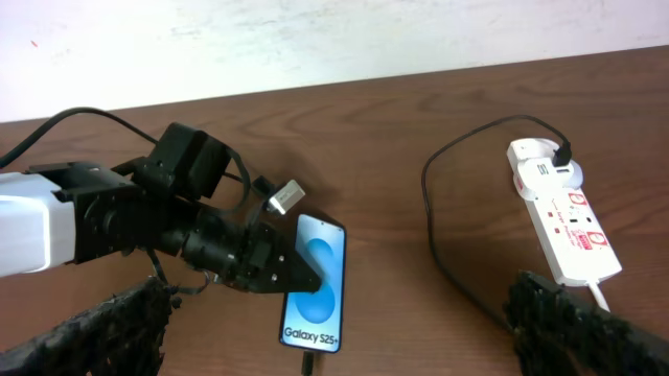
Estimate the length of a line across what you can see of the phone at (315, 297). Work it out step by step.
Actual size ≈ 14.1 cm
Endpoints: (308, 349), (326, 223)
Size in the image = √((326 − 308)² + (349 − 223)²) = 127 px
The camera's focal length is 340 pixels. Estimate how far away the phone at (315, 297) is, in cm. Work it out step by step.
Distance from the camera = focal length × actual size ÷ size in the image = 340 × 14.1 ÷ 127 = 37.7 cm
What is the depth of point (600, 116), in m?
0.507
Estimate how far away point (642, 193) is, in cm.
42.5
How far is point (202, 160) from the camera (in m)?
0.330
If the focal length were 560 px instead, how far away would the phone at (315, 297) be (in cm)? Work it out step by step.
Distance from the camera = focal length × actual size ÷ size in the image = 560 × 14.1 ÷ 127 = 62.2 cm
